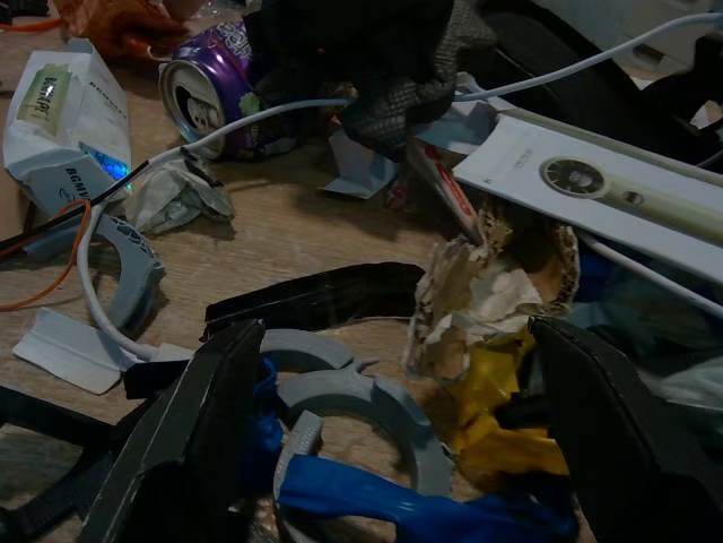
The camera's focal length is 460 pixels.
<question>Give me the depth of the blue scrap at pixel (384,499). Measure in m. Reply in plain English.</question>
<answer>I'd say 0.143 m.</answer>
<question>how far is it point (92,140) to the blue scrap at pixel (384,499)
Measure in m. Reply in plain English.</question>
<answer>roughly 0.236 m</answer>
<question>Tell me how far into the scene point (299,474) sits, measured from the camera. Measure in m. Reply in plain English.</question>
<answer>The camera is 0.151 m from point (299,474).</answer>
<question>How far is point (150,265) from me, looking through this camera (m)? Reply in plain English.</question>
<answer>0.213 m or so.</answer>
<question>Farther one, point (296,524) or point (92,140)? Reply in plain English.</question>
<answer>Looks like point (92,140).</answer>
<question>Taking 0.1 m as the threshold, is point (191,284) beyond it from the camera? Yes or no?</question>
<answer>Yes</answer>
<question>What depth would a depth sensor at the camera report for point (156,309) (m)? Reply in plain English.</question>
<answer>About 0.219 m from the camera.</answer>
